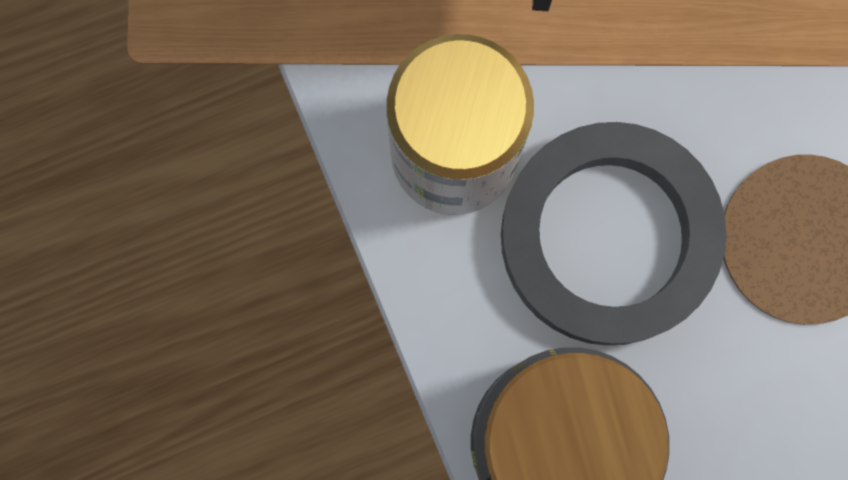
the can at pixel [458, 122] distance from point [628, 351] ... 17.9 centimetres
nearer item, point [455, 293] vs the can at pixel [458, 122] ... The can at pixel [458, 122]
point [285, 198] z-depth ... 163.5 centimetres
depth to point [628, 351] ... 76.6 centimetres
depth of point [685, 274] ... 74.7 centimetres
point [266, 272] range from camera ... 162.5 centimetres
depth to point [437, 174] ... 65.7 centimetres
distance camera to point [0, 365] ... 161.2 centimetres
